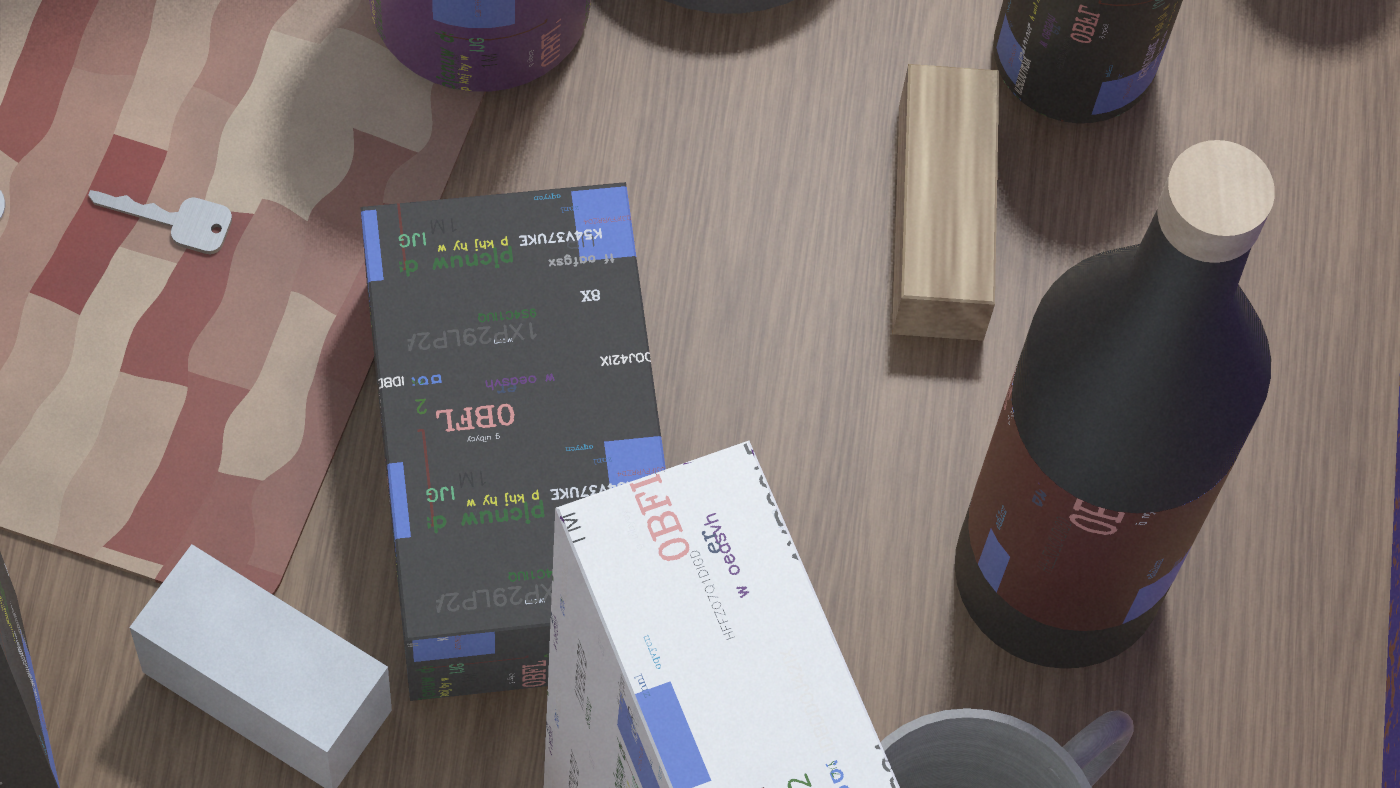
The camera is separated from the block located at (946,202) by 1.25 metres.
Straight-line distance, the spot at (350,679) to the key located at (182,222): 0.21 metres.
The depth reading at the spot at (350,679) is 1.15 metres.
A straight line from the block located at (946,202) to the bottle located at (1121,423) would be 0.23 metres long.
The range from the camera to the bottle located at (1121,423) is 1.04 metres.
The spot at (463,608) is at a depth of 1.14 metres.
